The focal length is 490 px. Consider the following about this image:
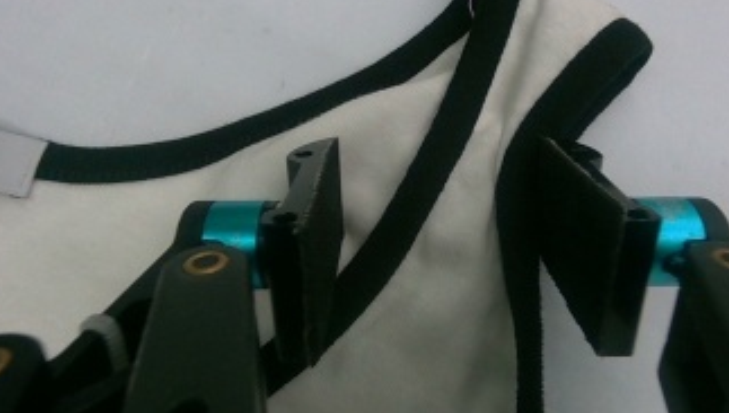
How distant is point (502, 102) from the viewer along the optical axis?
9.9 cm

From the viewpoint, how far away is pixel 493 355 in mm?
98

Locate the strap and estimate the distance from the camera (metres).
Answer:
(454,206), 0.097 metres

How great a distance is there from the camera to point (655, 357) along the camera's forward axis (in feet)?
0.31

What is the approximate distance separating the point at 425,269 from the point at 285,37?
69 millimetres

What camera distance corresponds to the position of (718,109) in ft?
0.37

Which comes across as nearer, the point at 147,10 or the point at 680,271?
the point at 680,271

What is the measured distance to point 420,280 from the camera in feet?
0.34

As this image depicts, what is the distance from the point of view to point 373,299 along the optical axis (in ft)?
0.33

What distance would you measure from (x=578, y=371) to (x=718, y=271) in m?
0.04

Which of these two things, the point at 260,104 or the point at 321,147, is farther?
the point at 260,104

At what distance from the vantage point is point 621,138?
0.11 meters

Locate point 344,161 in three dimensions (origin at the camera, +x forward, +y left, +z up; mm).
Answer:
(100, 4, 9)

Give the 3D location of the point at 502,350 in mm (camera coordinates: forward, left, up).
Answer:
(98, -28, -29)

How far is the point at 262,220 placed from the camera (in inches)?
2.74

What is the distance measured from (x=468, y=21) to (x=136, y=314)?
0.10 meters

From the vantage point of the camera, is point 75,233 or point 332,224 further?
point 75,233

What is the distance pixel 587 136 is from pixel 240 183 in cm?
7.2
